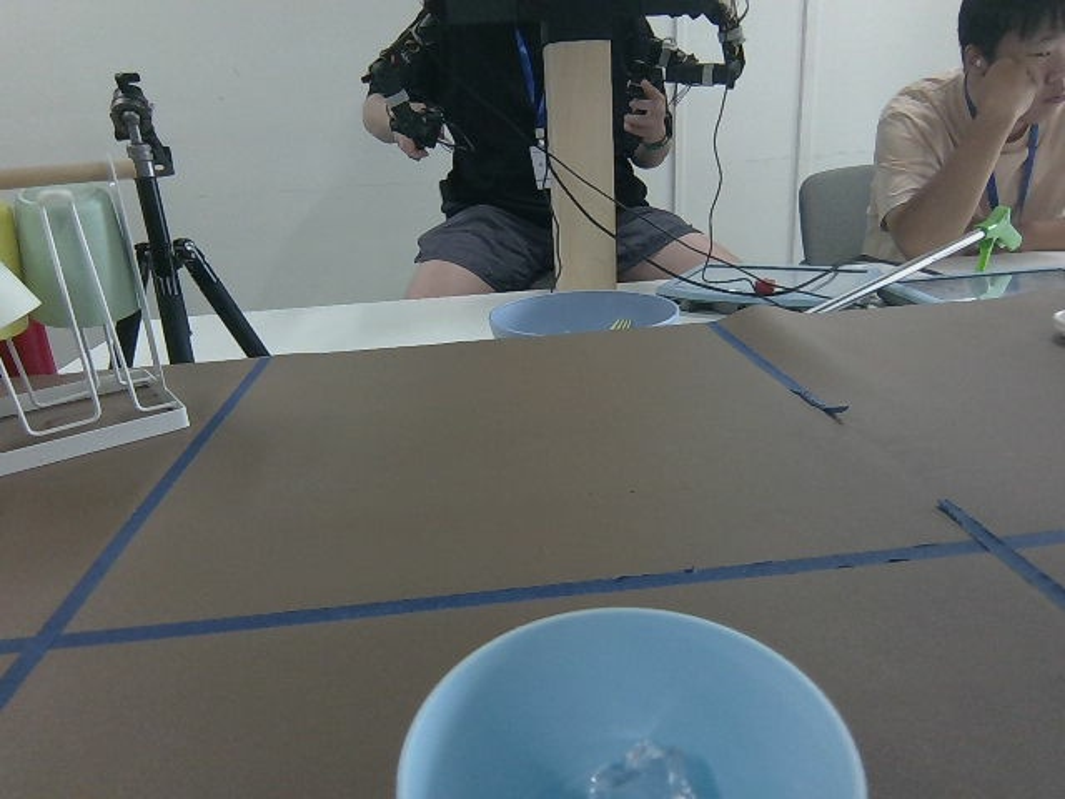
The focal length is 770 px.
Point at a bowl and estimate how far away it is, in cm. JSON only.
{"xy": [549, 706], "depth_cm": 15.9}
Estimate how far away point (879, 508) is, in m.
0.373
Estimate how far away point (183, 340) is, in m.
0.786
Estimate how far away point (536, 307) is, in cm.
86.6
